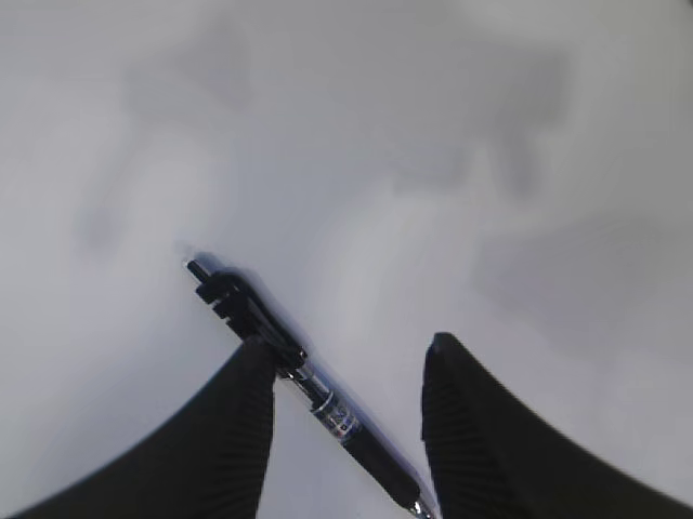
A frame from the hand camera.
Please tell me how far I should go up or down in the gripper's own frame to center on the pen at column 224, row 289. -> 1.1 in down
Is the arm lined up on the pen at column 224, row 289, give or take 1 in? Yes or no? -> no
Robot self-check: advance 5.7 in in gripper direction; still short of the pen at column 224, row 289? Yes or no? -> no
